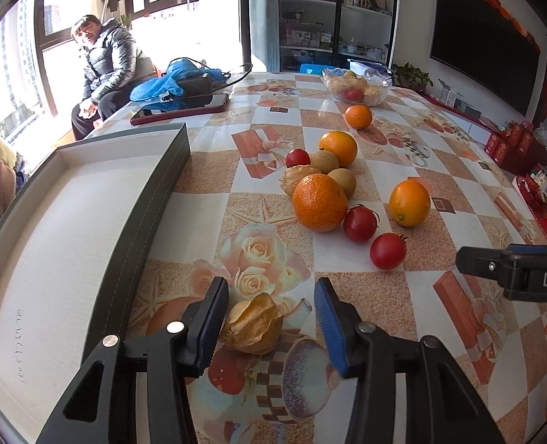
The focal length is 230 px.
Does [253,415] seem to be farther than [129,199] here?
No

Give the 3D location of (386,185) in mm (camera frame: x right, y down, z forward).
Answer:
(105, -34, 191)

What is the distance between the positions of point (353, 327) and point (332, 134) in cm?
16.7

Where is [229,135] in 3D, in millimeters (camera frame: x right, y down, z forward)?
(-51, -100, 245)

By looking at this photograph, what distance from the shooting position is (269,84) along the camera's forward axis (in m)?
0.404

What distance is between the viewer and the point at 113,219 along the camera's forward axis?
0.155 meters

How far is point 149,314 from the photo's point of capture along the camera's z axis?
4.39 inches

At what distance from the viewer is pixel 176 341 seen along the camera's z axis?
64 millimetres

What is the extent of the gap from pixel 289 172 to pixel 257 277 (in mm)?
80

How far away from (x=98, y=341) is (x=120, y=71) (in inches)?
54.09

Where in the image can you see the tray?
(54, 234)

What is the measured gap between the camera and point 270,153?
0.219 m

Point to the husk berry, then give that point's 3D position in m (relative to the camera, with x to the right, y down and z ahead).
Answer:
(252, 325), at (-0.009, 0.044, 0.090)

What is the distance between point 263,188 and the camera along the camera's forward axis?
7.17 inches

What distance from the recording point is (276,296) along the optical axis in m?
0.122

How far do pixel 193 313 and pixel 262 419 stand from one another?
0.204 ft

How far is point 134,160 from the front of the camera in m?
0.213

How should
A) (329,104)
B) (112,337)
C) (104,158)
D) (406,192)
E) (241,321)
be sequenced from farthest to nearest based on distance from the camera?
(329,104), (104,158), (406,192), (241,321), (112,337)

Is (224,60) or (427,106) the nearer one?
(427,106)
